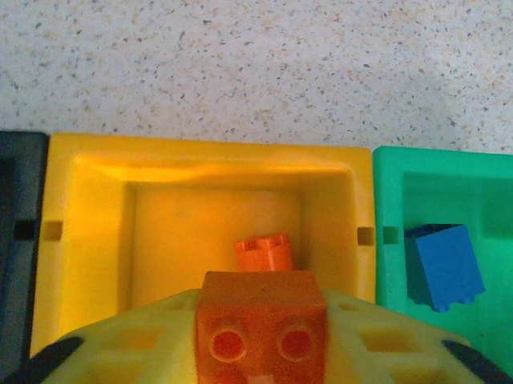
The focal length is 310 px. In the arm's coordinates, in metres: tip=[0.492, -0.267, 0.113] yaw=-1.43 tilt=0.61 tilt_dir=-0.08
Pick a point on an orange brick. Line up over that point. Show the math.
Orange brick: pixel (260, 309)
Going straight down, the gripper lands at: (260, 305)
Gap right in the picture ≈ -0.002 m
Gap up in the picture ≈ 0.004 m
Picture right, in the arm's axes = (cos(yaw), sin(yaw)) = (cos(-1.43), sin(-1.43)) = (0.140, -0.990)
Picture up, in the arm's axes = (-sin(yaw), cos(yaw)) = (0.990, 0.140)
Move = gap right · picture right + gap up · picture up = -0.002 · (0.140, -0.990) + 0.004 · (0.990, 0.140) = (0.004, 0.003) m
Goal = tip + move = (0.492, -0.267) + (0.004, 0.003) = (0.496, -0.264) m
Distance to move = √(0.004² + 0.003²) = 0.005 m
Lined up before moving (within 0.02 m)? 0.005 < 0.02, so yes
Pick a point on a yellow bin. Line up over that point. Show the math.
Yellow bin: pixel (89, 239)
Going straight down, the gripper lands at: (260, 305)
Gap right in the picture ≈ -0.062 m
Gap up in the picture ≈ 0.019 m
Picture right, in the arm's axes = (cos(yaw), sin(yaw)) = (cos(-1.43), sin(-1.43)) = (0.140, -0.990)
Picture up, in the arm's axes = (-sin(yaw), cos(yaw)) = (0.990, 0.140)
Move = gap right · picture right + gap up · picture up = -0.062 · (0.140, -0.990) + 0.019 · (0.990, 0.140) = (0.010, 0.064) m
Goal = tip + move = (0.492, -0.267) + (0.010, 0.064) = (0.502, -0.203) m
Distance to move = √(0.010² + 0.064²) = 0.065 m
Lined up before moving (within 0.02 m)? 0.065 ≥ 0.02, so no
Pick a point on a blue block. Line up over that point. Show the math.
Blue block: pixel (445, 264)
Going straight down, the gripper lands at: (260, 305)
Gap right in the picture ≈ 0.110 m
Gap up in the picture ≈ 0.005 m
Picture right, in the arm's axes = (cos(yaw), sin(yaw)) = (cos(-1.43), sin(-1.43)) = (0.140, -0.990)
Picture up, in the arm's axes = (-sin(yaw), cos(yaw)) = (0.990, 0.140)
Move = gap right · picture right + gap up · picture up = 0.110 · (0.140, -0.990) + 0.005 · (0.990, 0.140) = (0.020, -0.108) m
Goal = tip + move = (0.492, -0.267) + (0.020, -0.108) = (0.512, -0.375) m
Distance to move = √(0.020² + (-0.108)²) = 0.110 m
Lined up before moving (within 0.02 m)? 0.110 ≥ 0.02, so no
